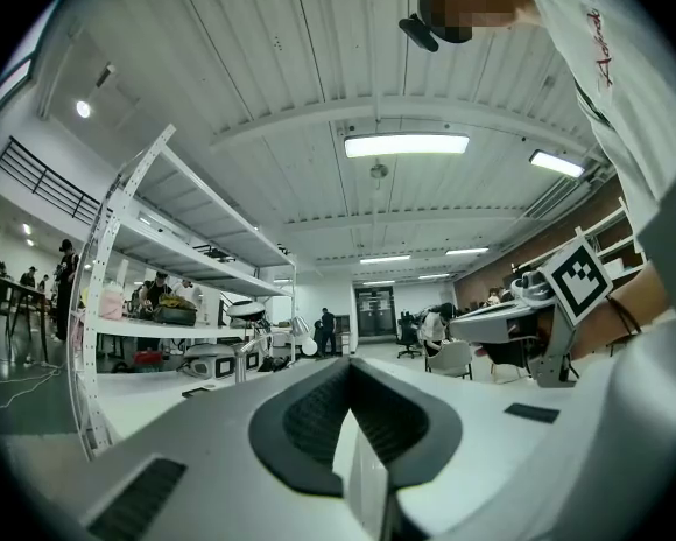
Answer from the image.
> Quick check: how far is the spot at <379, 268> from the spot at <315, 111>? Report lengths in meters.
4.197 m.
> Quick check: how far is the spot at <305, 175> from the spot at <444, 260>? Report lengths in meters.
4.346 m.
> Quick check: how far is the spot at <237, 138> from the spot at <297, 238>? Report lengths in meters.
2.486 m.
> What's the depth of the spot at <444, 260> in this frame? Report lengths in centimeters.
452.9 cm.
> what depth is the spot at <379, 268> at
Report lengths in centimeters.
490.9 cm.
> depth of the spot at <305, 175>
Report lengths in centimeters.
207.7 cm.
